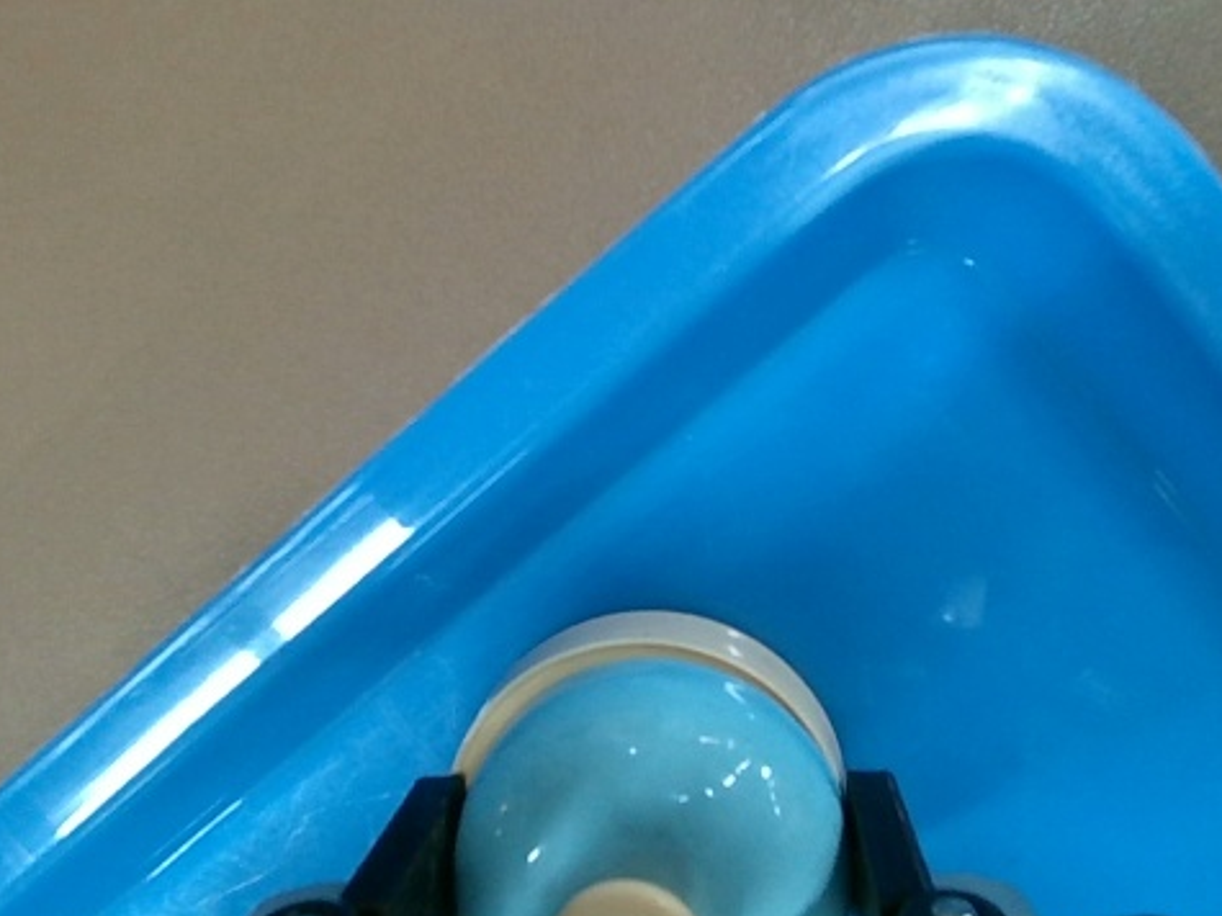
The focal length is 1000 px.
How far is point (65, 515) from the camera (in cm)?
17.1
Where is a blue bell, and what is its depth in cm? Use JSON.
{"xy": [644, 837], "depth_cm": 12.7}
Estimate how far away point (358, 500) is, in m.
0.13
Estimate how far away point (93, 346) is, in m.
0.17
